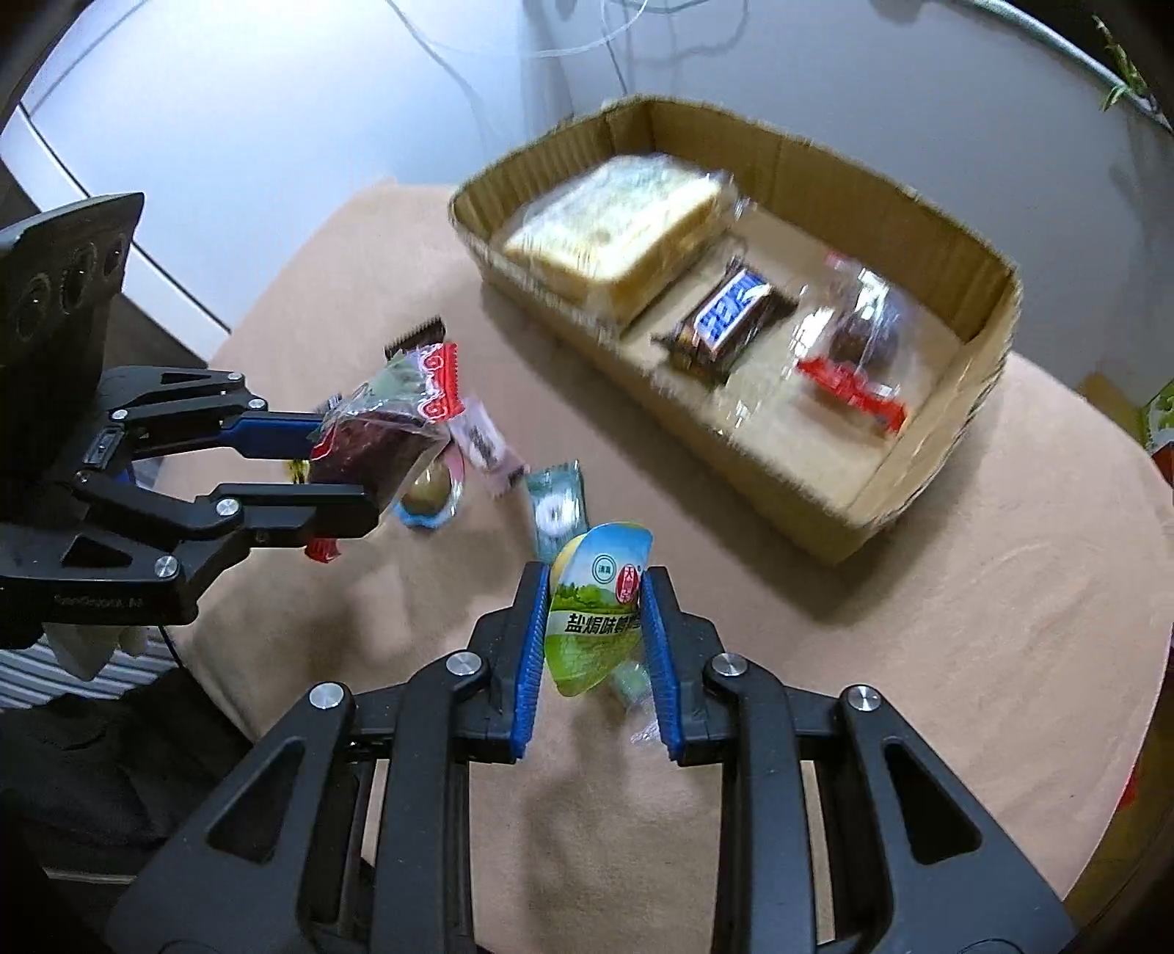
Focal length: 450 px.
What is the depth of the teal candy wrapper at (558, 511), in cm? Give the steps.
Physical size ≈ 2.5 cm
Endpoints: (529, 516), (585, 507)
Size in pixels = √((585 - 529)² + (516 - 507)²) = 57 px
Depth = focal length · physical size / size in pixels = 450 · 2.5 / 57 = 19.7 cm
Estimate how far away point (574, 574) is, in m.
0.11
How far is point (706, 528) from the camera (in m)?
0.18
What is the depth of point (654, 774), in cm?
14.4
